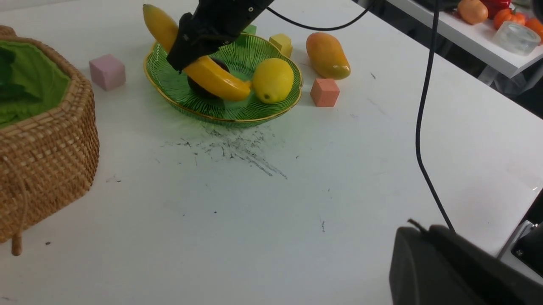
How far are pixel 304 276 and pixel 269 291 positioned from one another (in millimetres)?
45

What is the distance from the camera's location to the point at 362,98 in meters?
0.699

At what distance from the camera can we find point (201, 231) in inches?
17.70

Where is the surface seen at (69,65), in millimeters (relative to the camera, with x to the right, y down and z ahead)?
(-217, -98, 409)

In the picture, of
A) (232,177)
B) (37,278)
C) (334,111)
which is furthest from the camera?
(334,111)

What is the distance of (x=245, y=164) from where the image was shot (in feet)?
1.738

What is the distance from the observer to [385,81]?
2.485 feet

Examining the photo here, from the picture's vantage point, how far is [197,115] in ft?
1.743

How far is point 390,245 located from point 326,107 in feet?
0.871

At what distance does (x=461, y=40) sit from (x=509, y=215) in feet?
2.124

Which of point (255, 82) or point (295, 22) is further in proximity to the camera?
point (295, 22)

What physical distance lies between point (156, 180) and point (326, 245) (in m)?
0.227

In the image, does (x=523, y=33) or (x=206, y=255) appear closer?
(x=206, y=255)

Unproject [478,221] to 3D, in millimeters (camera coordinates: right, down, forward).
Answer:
(289, 92, 546)

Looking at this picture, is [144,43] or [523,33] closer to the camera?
[144,43]

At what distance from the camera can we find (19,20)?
631 millimetres

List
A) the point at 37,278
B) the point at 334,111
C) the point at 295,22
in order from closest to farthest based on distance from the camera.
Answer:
1. the point at 37,278
2. the point at 334,111
3. the point at 295,22

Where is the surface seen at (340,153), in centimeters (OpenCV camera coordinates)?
(10.1, -0.5, 58.6)

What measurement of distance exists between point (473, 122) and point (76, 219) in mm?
679

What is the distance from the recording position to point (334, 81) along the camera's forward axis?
28.28 inches

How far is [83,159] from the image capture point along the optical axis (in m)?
0.401

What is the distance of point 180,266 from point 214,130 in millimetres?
214

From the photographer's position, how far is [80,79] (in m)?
0.400
